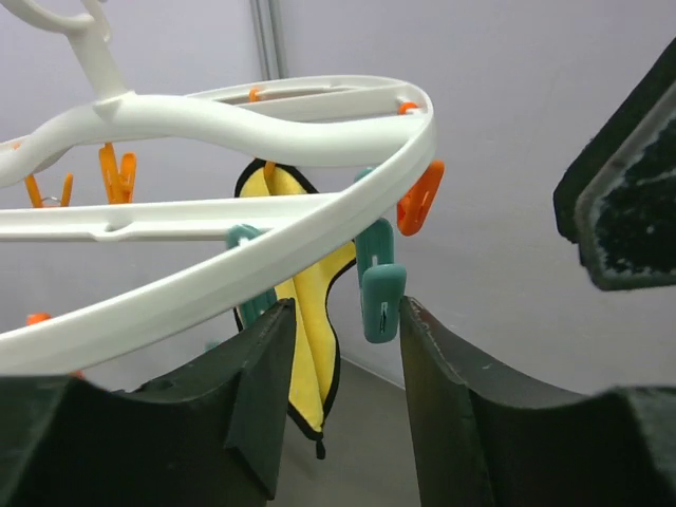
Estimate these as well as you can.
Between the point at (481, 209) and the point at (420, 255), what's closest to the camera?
The point at (481, 209)
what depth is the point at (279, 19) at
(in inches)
Around 25.2 inches
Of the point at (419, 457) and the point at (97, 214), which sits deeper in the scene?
The point at (97, 214)
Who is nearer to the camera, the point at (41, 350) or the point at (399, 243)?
The point at (41, 350)
